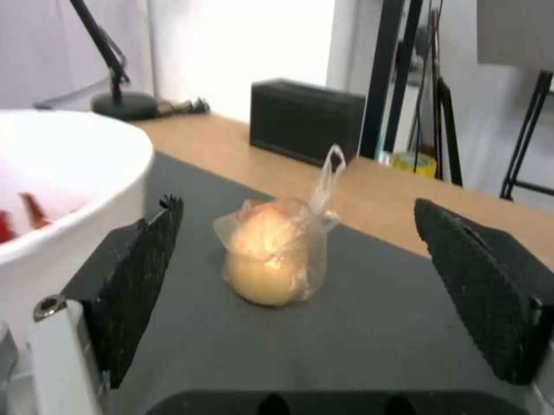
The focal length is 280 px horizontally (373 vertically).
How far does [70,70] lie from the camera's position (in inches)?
36.14

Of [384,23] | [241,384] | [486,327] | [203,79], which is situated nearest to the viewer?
[486,327]

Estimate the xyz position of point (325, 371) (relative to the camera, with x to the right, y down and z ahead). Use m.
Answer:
(0.037, 0.095, 0.217)

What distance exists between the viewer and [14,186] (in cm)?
27.9

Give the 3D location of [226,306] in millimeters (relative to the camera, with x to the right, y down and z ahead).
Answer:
(-47, 68, 258)

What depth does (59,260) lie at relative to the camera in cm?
15.8

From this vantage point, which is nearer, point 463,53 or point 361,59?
point 361,59

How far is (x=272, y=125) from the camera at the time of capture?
1.814 ft

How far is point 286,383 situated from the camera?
20.9 centimetres

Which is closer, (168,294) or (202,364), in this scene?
(202,364)

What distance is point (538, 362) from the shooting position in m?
0.07

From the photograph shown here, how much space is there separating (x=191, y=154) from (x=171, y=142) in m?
0.07

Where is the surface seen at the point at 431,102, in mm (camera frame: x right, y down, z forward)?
(1267, -649, 2304)

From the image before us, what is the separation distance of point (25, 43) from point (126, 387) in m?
0.98

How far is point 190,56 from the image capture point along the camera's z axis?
0.76 m

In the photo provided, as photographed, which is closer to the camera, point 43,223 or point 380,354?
point 380,354

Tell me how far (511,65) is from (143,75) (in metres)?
1.60

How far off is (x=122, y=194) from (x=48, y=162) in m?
0.17

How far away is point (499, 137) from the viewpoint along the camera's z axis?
7.218 ft

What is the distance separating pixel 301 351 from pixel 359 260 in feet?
0.41

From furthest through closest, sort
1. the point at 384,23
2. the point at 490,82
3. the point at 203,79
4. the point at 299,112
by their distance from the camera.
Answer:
the point at 490,82
the point at 203,79
the point at 384,23
the point at 299,112

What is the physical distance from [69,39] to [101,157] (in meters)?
0.84

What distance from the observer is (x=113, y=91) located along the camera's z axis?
0.66m
